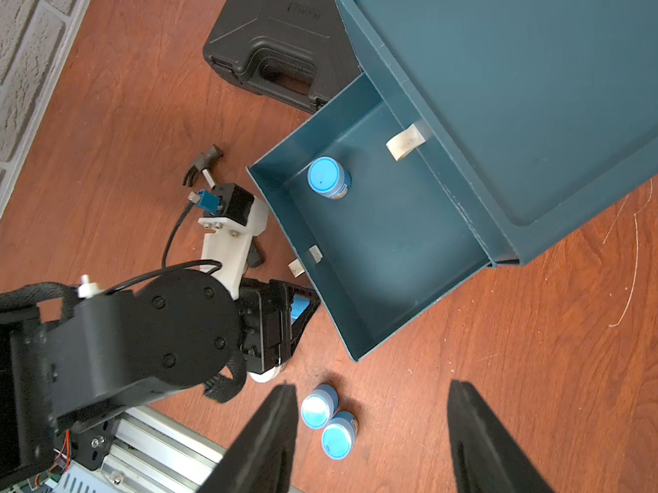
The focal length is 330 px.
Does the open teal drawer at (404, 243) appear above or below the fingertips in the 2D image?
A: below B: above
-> B
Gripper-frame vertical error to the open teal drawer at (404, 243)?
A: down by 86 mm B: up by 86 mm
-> A
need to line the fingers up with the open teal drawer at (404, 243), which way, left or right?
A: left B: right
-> B
